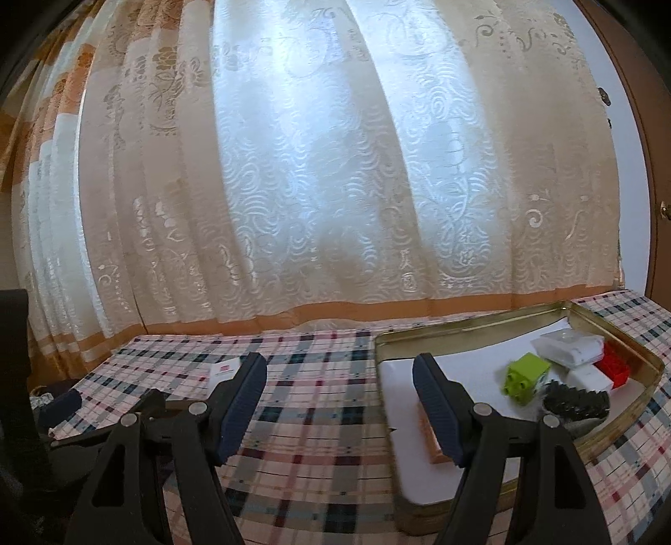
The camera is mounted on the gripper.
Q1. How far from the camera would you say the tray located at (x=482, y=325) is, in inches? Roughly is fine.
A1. About 11 in.

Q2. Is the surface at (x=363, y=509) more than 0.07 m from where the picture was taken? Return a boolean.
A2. True

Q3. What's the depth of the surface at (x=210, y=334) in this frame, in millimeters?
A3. About 445 mm.

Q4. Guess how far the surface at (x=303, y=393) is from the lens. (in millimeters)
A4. About 270 mm.

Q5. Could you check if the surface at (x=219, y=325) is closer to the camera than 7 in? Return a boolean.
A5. False

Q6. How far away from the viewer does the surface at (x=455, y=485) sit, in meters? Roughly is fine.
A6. About 0.13 m.

